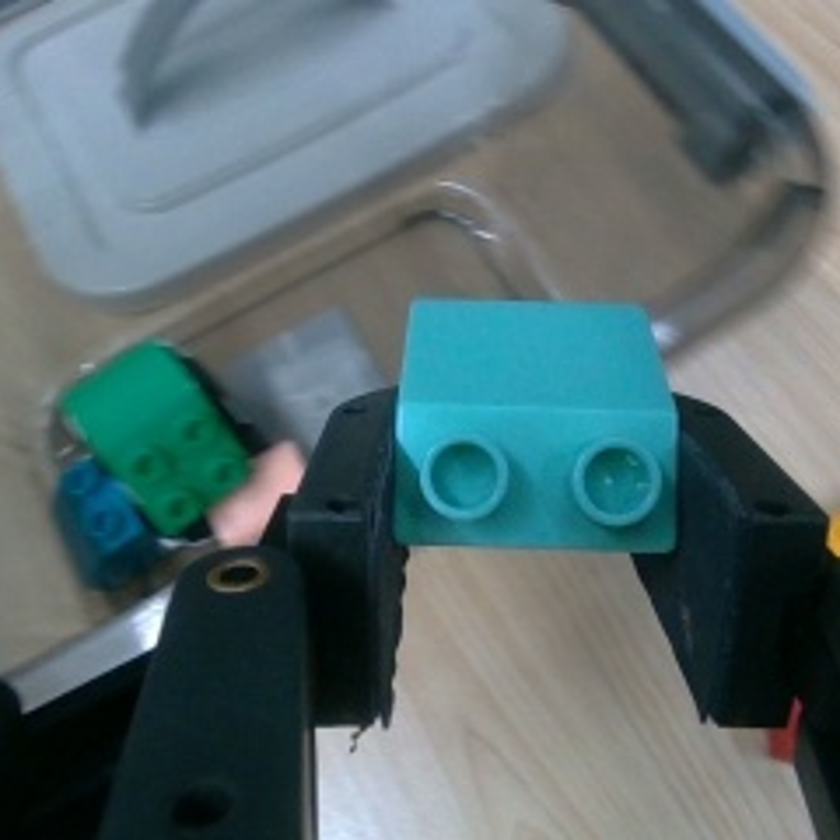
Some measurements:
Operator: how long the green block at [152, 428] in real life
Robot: 5.2cm
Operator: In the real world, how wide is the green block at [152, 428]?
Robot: 3.5cm
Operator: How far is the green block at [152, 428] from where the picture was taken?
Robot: 23.0cm
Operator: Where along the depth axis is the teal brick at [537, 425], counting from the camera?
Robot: 9.1cm
